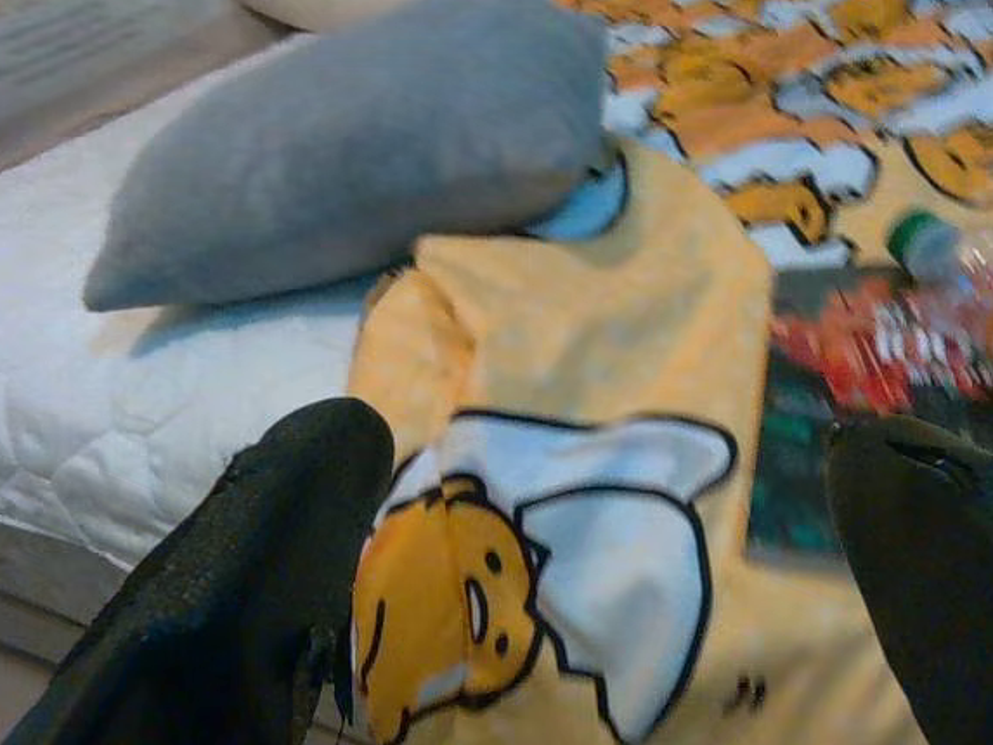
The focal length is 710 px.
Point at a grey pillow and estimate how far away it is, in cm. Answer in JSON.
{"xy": [444, 116], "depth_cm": 43.5}
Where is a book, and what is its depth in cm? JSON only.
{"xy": [860, 350], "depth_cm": 36.0}
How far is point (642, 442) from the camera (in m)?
0.34
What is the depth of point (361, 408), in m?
0.10
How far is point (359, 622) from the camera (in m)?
0.36
